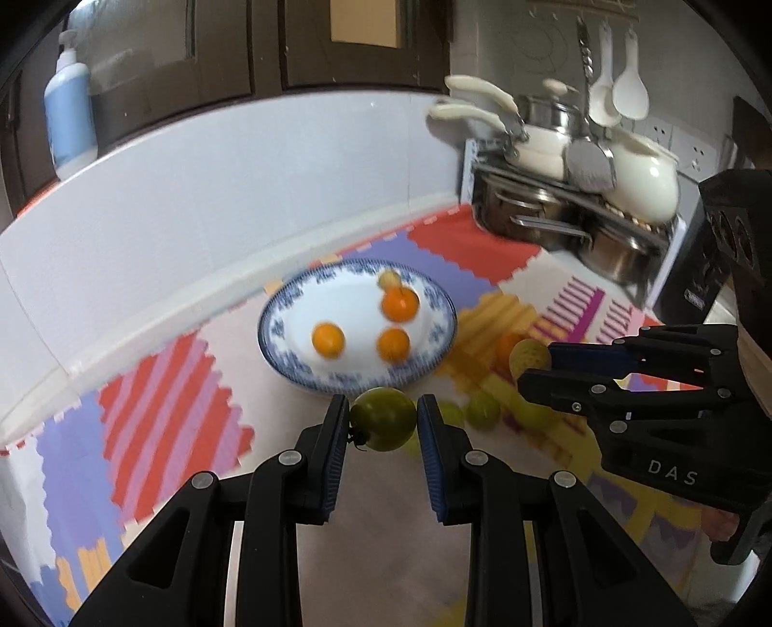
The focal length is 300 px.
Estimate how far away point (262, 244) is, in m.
0.35
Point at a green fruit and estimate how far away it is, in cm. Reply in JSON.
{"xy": [384, 418], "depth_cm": 11.1}
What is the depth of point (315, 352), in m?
0.30
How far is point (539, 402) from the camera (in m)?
0.13
